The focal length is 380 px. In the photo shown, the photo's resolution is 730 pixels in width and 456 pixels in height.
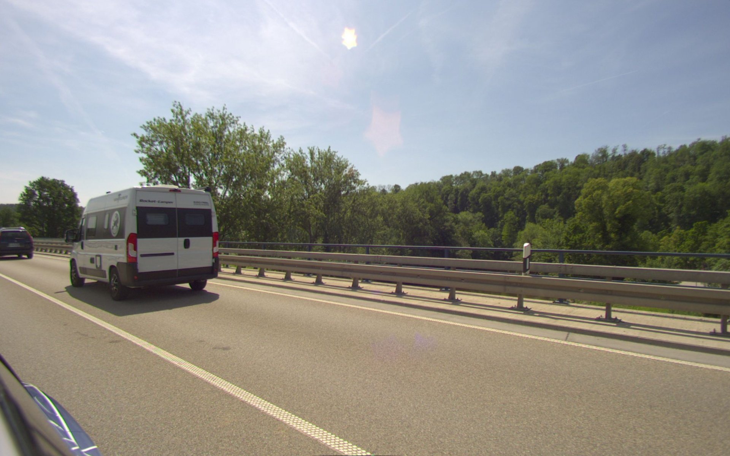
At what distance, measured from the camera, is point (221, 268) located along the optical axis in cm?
785

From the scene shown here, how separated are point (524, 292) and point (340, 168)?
71230 millimetres

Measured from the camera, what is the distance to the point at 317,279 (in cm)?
1112

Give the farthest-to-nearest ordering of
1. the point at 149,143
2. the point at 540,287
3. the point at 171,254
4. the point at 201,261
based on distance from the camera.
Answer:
the point at 149,143 → the point at 201,261 → the point at 171,254 → the point at 540,287

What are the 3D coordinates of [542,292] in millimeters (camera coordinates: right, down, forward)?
(3004, 1043, 6216)

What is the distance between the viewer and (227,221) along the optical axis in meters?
8.79

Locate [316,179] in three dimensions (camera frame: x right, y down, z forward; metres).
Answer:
(-7.83, -8.48, 69.32)

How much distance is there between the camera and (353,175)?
7237 centimetres

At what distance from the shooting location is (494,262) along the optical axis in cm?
701

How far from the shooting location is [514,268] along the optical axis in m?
6.75

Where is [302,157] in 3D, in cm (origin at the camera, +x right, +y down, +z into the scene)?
(-1059, -1251, 7061)

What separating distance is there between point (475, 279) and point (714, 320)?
3460 mm

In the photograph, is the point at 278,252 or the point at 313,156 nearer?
the point at 278,252

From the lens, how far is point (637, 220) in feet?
251

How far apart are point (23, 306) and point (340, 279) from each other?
286 inches

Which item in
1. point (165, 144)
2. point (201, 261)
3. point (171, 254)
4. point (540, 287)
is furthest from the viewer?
point (165, 144)

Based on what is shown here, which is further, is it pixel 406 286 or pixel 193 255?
pixel 406 286

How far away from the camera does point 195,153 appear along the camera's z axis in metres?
39.4

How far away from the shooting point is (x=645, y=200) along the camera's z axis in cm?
7792

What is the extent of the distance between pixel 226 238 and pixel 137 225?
5.44ft

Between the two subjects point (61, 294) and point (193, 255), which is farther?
point (61, 294)

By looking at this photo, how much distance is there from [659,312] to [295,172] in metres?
55.3

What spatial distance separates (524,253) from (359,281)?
5170mm
